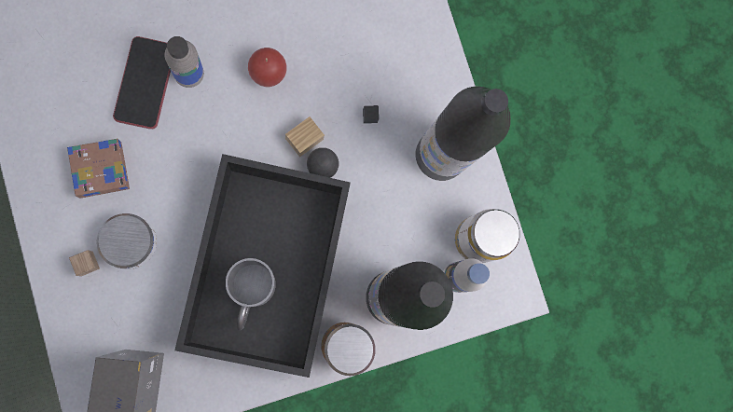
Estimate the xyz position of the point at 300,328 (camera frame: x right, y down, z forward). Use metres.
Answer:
(-0.105, 0.195, 1.084)

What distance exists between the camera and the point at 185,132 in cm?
111.1

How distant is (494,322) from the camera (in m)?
1.12

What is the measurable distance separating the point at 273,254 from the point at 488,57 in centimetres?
132.2

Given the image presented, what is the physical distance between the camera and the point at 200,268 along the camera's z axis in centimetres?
100.9

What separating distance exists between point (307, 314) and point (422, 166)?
305 millimetres

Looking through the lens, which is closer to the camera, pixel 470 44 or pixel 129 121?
pixel 129 121

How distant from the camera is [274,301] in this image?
108.5 centimetres

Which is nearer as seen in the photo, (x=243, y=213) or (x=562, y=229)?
(x=243, y=213)

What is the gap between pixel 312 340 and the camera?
101.3 centimetres

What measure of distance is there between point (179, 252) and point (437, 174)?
0.43 m

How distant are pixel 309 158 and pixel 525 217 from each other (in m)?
1.18

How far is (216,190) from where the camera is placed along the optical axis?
102.9 cm

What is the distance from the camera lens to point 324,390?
6.458 ft

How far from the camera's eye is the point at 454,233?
1138mm

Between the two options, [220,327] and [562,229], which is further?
[562,229]

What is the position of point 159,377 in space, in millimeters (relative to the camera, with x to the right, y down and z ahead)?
(-317, 262, 1037)
